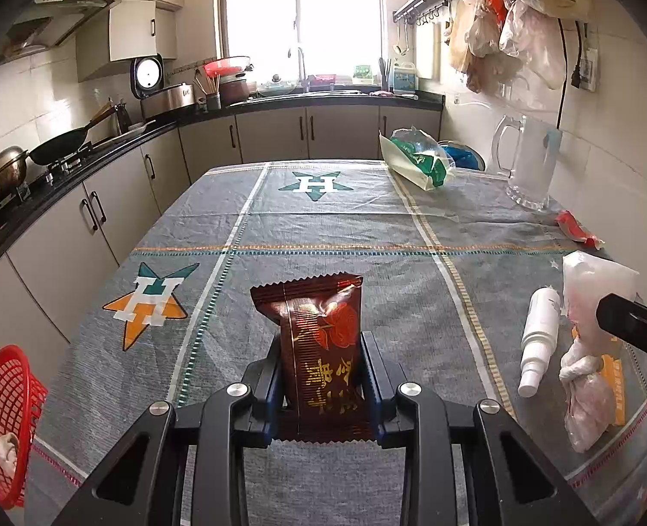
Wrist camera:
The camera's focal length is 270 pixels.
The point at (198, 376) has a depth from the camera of 15 centimeters.
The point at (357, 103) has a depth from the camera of 115 centimeters.
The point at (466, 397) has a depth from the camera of 13 centimeters.
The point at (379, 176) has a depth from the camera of 40 centimeters.
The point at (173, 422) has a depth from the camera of 6 centimeters.
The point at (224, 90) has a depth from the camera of 127 centimeters.
